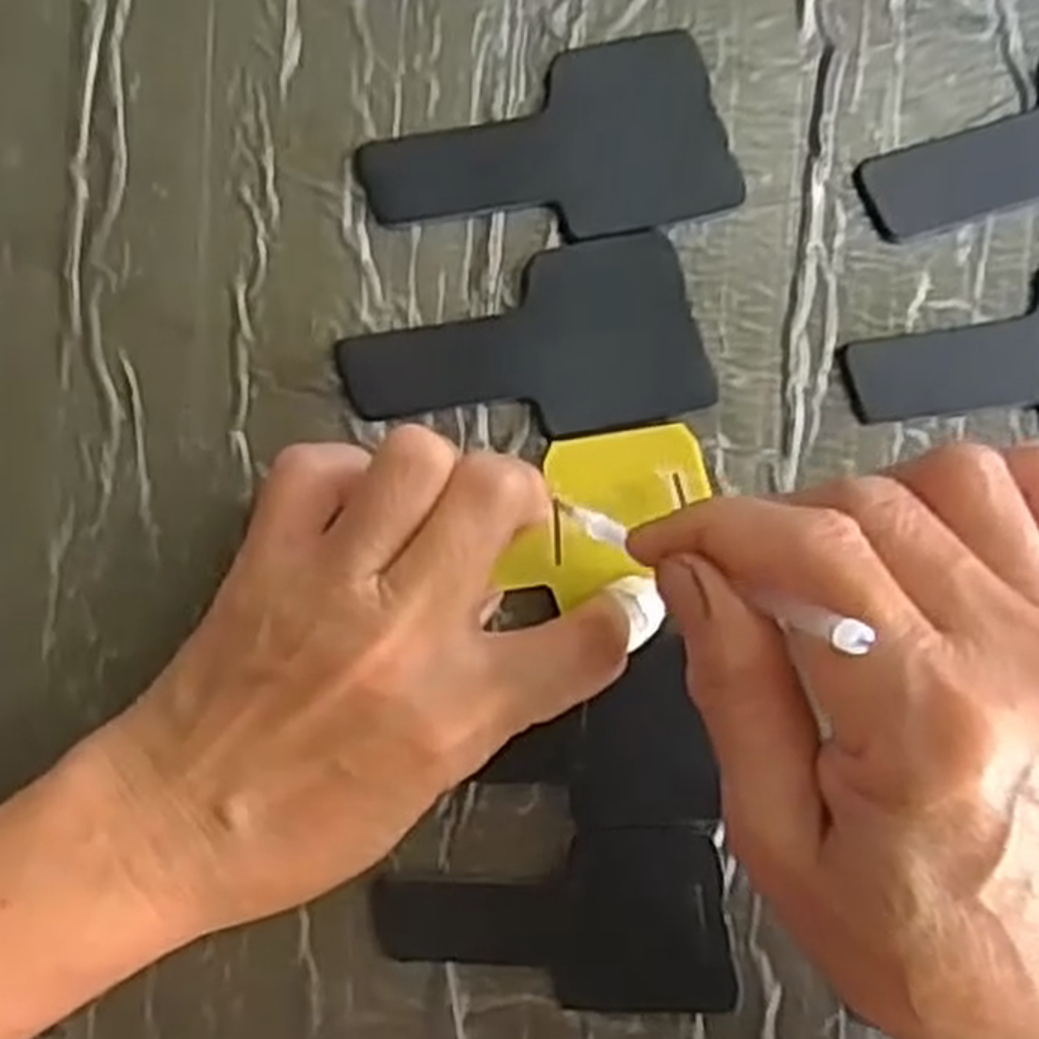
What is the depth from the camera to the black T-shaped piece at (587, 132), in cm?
29.2
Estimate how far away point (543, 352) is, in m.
0.29
